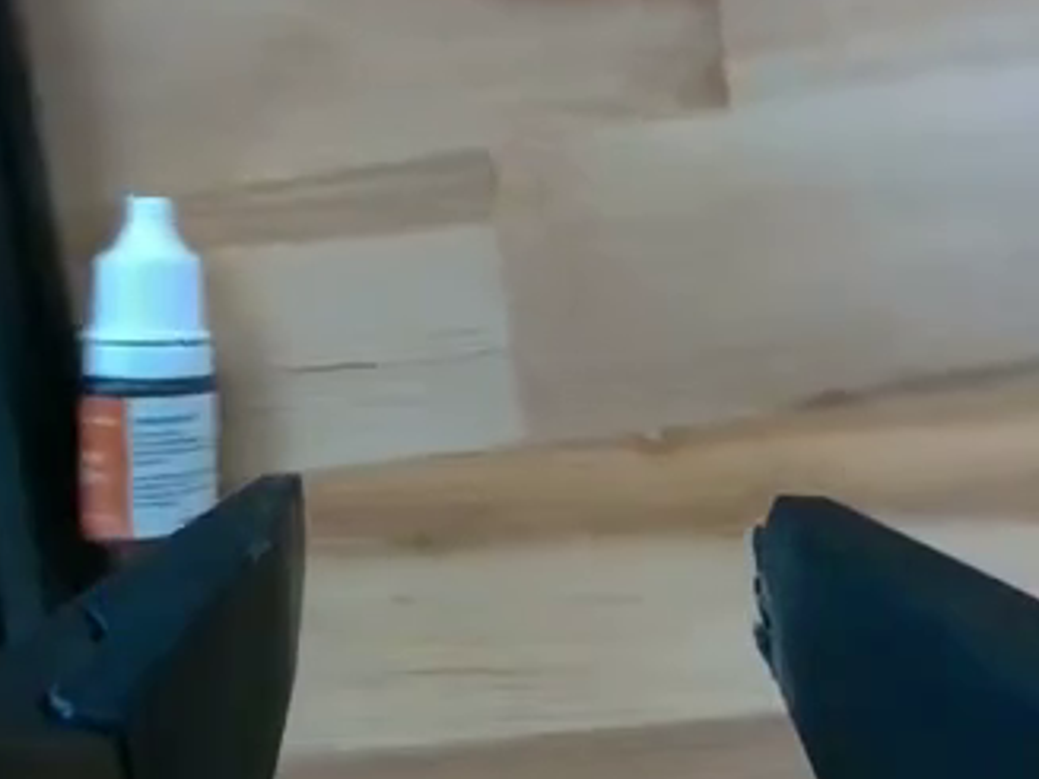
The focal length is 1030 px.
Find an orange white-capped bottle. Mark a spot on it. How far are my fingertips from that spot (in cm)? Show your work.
Where the fingertips would meet: at (542, 526), depth ≈ 11.0 cm
Orange white-capped bottle: at (154, 395), depth ≈ 16.3 cm
Ahead = object depth - fingertip depth = 16.3 - 11.0 = 5.3 cm
Right of the fingertips ≈ -5.6 cm
Down from the fingertips ≈ -1.1 cm
Distance = √(ahead² + right² + down²) = √(5.3² + (-5.6)² + (-1.1)²) = 7.8 cm
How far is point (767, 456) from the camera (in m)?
0.162
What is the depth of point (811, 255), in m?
0.161
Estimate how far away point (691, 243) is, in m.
0.162
